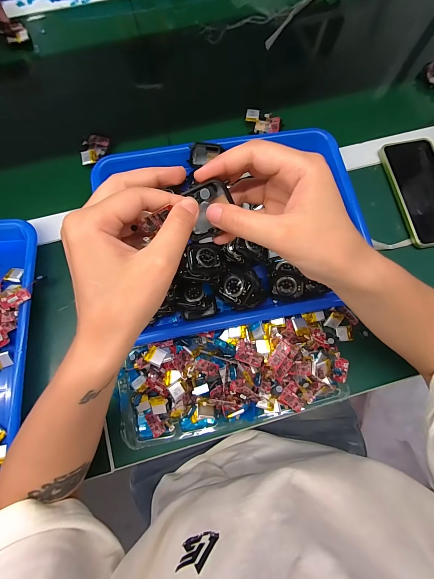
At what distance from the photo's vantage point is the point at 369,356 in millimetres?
344

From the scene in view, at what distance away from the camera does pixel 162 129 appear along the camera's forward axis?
1020mm

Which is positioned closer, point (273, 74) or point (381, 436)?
point (381, 436)

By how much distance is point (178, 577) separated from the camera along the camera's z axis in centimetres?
19.9

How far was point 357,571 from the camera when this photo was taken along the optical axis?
17.7 cm

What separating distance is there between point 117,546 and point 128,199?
0.304 meters

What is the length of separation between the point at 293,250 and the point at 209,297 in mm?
158

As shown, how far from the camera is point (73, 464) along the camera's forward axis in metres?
0.241

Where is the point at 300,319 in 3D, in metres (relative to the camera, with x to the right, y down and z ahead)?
(0.097, 0.035, 0.328)

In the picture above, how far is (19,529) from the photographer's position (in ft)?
0.719

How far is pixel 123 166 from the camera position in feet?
1.199

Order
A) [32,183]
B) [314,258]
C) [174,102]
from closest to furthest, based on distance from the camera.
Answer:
1. [314,258]
2. [32,183]
3. [174,102]

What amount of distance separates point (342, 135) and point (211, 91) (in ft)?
1.715

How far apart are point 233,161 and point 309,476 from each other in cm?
28.8

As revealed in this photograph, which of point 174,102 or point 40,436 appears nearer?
point 40,436

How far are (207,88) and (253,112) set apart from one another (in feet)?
2.387

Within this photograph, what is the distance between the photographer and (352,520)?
21.3 centimetres

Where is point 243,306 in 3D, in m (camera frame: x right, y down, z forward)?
(0.031, 0.020, 0.327)

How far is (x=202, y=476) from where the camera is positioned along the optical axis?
16.85 inches

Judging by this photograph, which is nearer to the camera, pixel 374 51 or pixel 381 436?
pixel 381 436

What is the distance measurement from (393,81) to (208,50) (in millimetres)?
580

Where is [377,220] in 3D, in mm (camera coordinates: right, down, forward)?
(237, -101, 416)

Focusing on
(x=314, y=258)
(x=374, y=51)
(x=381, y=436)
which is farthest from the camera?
(x=374, y=51)
